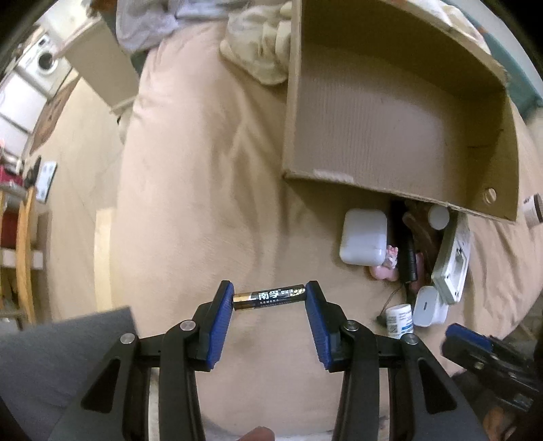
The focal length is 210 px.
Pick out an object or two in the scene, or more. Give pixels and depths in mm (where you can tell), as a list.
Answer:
- black-and-gold battery (270, 300): 112 mm
- pink toy (384, 268): 178 mm
- white case (363, 237): 173 mm
- open cardboard box (373, 183)
- jar (533, 210)

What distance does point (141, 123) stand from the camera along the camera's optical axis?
21.7cm

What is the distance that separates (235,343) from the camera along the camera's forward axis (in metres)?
0.17

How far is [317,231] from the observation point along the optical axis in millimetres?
191

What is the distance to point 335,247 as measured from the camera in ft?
0.62

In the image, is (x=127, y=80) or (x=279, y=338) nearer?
(x=279, y=338)

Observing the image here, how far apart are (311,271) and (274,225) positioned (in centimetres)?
5.4

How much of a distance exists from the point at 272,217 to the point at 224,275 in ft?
0.23

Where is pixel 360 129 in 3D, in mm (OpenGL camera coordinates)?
(100, 111, -193)

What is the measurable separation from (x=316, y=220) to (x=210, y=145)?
0.446 feet

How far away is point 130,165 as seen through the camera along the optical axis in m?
0.21

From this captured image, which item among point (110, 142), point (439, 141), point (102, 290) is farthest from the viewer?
point (110, 142)

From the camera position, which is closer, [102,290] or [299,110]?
[299,110]

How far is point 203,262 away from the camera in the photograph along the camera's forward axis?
186 millimetres

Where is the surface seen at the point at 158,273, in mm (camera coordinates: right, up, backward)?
(-110, -42, -185)

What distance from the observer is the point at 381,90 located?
18.1 centimetres

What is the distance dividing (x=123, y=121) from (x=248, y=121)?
0.79 meters

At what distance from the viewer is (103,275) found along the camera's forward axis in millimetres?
499
